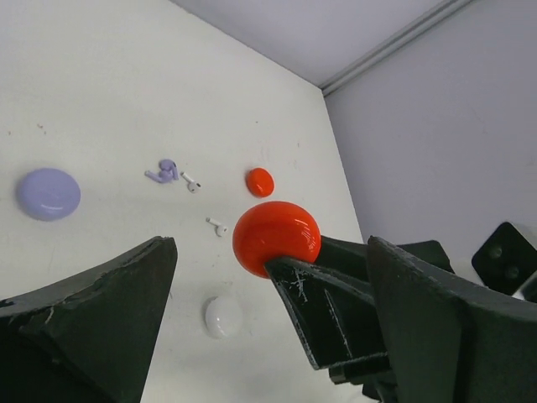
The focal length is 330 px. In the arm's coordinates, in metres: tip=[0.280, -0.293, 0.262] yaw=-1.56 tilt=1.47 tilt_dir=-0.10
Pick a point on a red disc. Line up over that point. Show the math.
Red disc: at (274, 230)
Spot straight below the gripper: (75, 319)
Error right in the picture ~ 0.013 m
Error up in the picture ~ 0.014 m
Picture right, in the arm's axes = (cos(yaw), sin(yaw)) = (cos(-1.56), sin(-1.56)) = (0.011, -1.000)
Picture up, in the arm's axes = (-sin(yaw), cos(yaw)) = (1.000, 0.011)
Move = error right * picture right + error up * picture up = 0.013 * (0.011, -1.000) + 0.014 * (1.000, 0.011) = (0.014, -0.013) m
New position = tip + move = (0.280, -0.293) + (0.014, -0.013) = (0.294, -0.306) m
Length of the move = sqrt(0.014**2 + (-0.013)**2) = 0.019 m
Lined up already (within 0.02 m)? 0.019 < 0.02, so yes
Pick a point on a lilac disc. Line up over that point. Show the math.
Lilac disc: at (47, 192)
Spot straight below the gripper: (75, 319)
Error right in the picture ~ -0.061 m
Error up in the picture ~ 0.099 m
Picture right, in the arm's axes = (cos(yaw), sin(yaw)) = (cos(-1.56), sin(-1.56)) = (0.011, -1.000)
Picture up, in the arm's axes = (-sin(yaw), cos(yaw)) = (1.000, 0.011)
Move = error right * picture right + error up * picture up = -0.061 * (0.011, -1.000) + 0.099 * (1.000, 0.011) = (0.098, 0.062) m
New position = tip + move = (0.280, -0.293) + (0.098, 0.062) = (0.378, -0.231) m
Length of the move = sqrt(0.098**2 + 0.062**2) = 0.116 m
Lined up already (within 0.02 m)? 0.116 >= 0.02, so no
